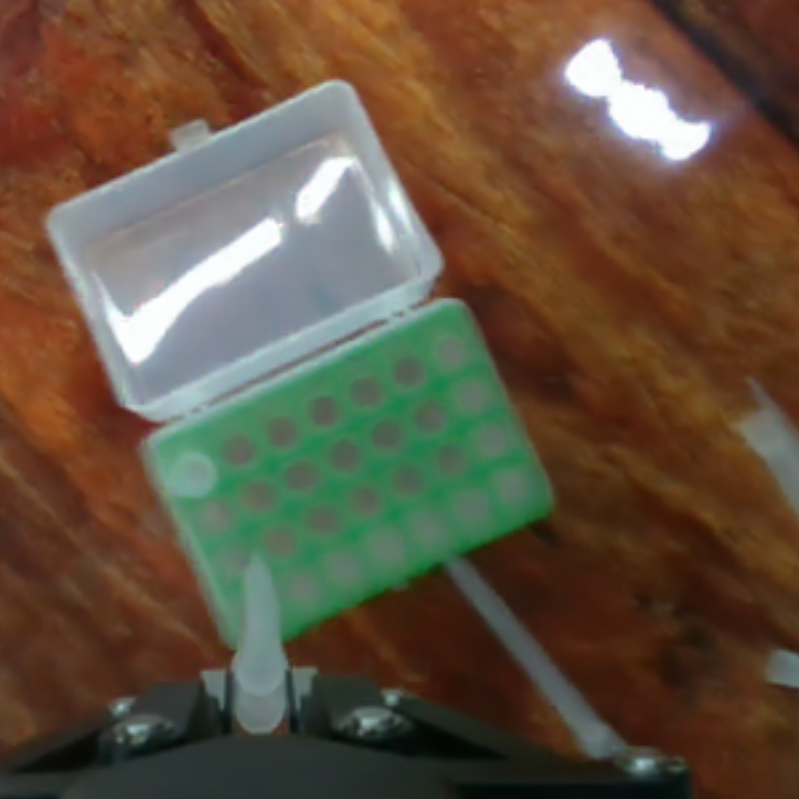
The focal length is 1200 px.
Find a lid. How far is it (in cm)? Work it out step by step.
Pixel: (246, 251)
Endpoints: (86, 319), (392, 170)
Apparent size = sqrt((392 - 86)**2 + (319 - 170)**2) = 340 px
True size ~ 15.5 cm
Distance from the camera = focal length * true size / apparent size = 1200 * 15.5 / 340 = 54.7 cm
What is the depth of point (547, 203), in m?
0.57
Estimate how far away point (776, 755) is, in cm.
57.0
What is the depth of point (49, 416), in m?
0.56
